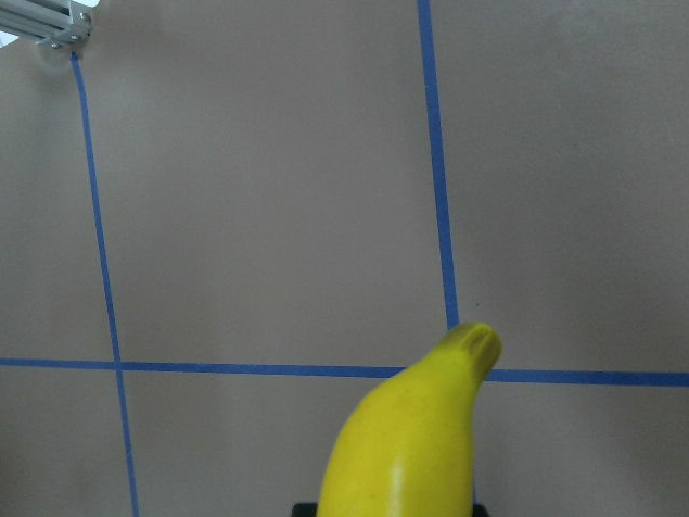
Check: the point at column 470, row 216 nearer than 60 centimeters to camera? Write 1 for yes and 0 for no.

1

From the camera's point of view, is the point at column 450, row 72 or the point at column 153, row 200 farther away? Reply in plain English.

The point at column 153, row 200, by depth.

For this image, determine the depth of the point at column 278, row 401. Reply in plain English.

About 47.4 centimeters.

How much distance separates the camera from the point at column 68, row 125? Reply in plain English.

Close to 55.9 centimeters.

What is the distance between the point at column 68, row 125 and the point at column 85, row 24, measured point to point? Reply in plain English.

Estimated: 10.9 centimeters.

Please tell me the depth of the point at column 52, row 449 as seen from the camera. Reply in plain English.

It's roughly 61.0 centimeters from the lens.

